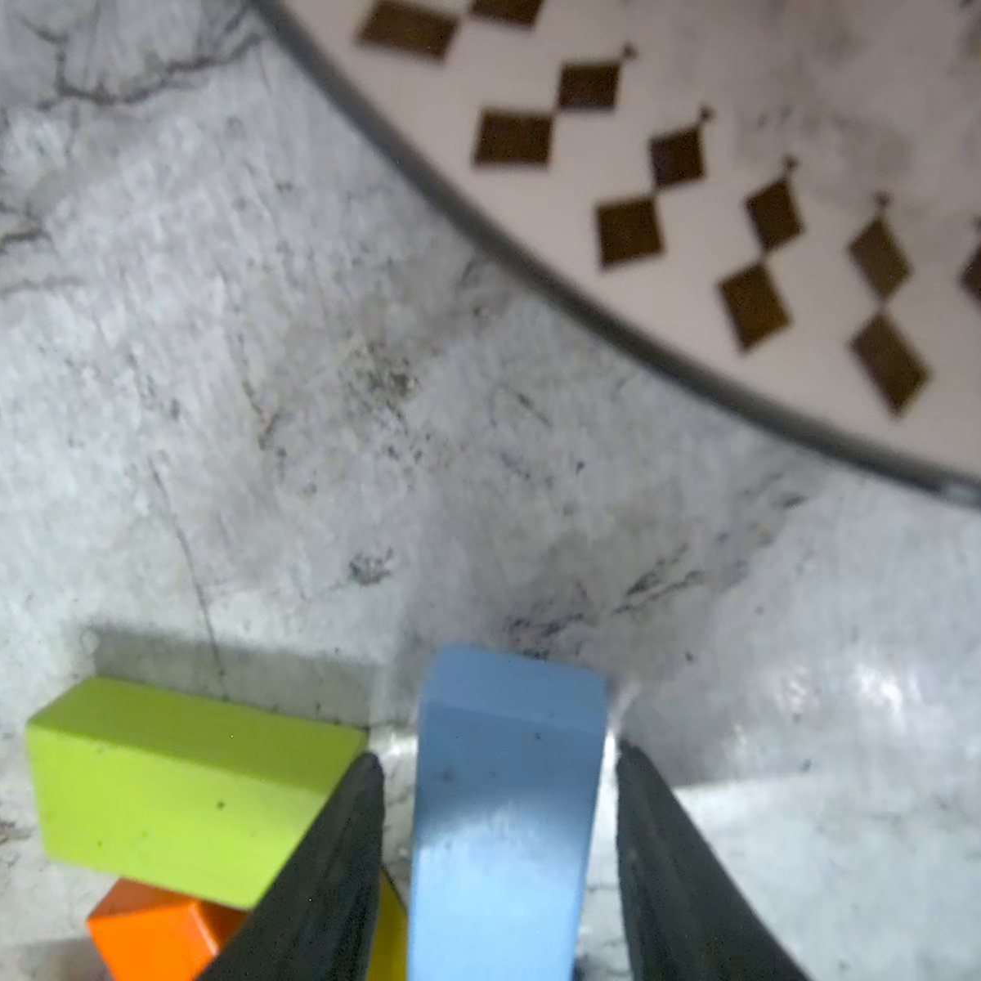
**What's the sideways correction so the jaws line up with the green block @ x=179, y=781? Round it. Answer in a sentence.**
The lateral shift required before the jaws line up with the green block @ x=179, y=781 is 6 cm to the left.

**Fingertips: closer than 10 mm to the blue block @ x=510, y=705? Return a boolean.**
false

